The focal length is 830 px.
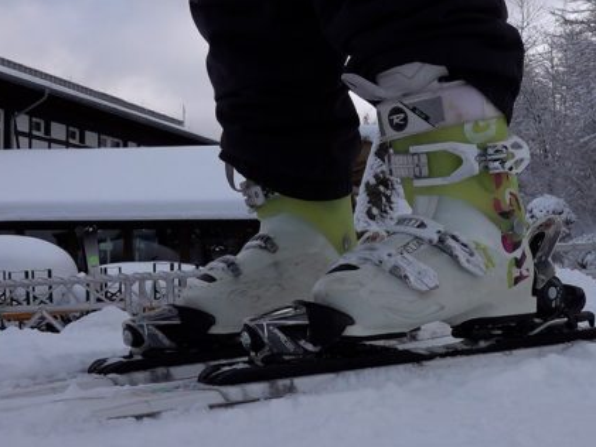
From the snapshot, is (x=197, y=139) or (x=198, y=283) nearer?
(x=198, y=283)

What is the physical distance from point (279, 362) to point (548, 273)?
612 millimetres

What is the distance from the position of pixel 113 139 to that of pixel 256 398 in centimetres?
2255

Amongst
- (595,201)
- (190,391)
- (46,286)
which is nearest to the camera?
(190,391)

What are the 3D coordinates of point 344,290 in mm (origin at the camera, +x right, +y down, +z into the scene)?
(74, 106, 1311)

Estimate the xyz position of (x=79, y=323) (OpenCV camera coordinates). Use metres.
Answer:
(-0.94, 0.43, 3.71)

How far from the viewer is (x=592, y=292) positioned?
375 centimetres

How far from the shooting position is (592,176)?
1667 cm

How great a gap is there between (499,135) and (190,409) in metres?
0.74

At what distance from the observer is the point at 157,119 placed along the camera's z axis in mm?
24210

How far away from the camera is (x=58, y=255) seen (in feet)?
32.0

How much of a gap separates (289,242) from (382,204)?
9.98 feet

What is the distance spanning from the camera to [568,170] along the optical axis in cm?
1668

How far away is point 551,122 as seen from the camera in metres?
16.9

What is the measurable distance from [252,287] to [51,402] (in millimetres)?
634

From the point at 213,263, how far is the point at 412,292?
619 mm

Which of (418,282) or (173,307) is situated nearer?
(418,282)

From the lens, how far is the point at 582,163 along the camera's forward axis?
1664cm

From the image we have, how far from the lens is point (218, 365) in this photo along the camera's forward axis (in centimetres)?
143

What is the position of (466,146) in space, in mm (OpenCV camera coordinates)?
(296, -135, 1439)

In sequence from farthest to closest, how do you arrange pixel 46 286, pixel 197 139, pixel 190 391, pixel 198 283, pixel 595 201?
pixel 197 139 > pixel 595 201 > pixel 46 286 > pixel 198 283 > pixel 190 391

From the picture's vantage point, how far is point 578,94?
15860mm

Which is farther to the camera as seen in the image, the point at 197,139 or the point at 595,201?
the point at 197,139
